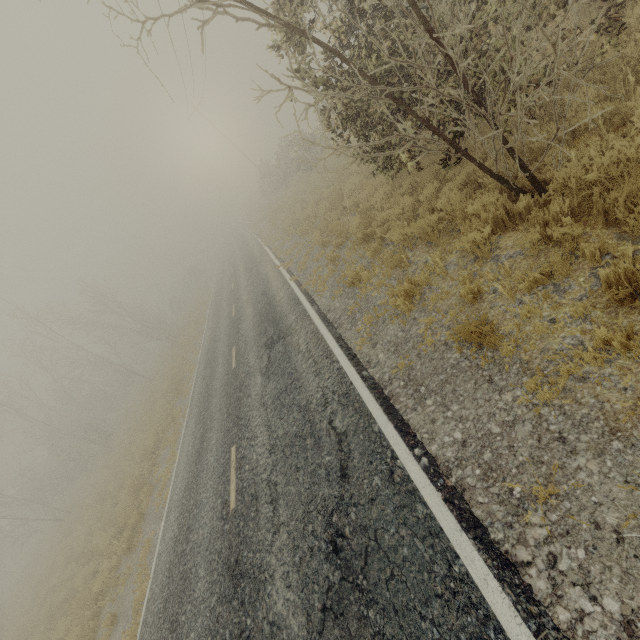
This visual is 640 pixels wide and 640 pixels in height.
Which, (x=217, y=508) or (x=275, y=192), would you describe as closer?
(x=217, y=508)

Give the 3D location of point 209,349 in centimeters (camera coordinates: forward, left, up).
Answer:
(1722, 595, -159)

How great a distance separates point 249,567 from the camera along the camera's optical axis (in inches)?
199

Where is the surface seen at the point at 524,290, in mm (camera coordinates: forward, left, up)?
(4180, -2671, 385)

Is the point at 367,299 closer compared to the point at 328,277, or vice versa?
the point at 367,299

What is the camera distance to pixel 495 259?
16.5 feet

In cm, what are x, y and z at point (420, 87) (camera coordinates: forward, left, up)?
(440, -138, 320)

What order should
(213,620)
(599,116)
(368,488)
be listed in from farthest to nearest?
1. (213,620)
2. (599,116)
3. (368,488)

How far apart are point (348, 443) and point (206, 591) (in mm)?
3756

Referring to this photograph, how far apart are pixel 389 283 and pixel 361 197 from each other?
17.5 feet

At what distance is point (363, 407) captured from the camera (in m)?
5.24

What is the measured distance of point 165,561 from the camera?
298 inches

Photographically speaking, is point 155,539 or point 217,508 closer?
point 217,508

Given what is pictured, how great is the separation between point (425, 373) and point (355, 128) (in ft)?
18.7

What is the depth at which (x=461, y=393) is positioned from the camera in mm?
4180

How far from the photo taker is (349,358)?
6.43 metres

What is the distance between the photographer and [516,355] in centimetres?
389

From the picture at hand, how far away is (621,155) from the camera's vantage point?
150 inches

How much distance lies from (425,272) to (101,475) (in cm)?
2651

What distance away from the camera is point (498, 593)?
2682 millimetres

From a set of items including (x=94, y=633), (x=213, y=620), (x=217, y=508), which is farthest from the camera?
(x=94, y=633)

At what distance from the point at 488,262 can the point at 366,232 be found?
4.45m

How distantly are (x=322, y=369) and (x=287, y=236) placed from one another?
13226 millimetres
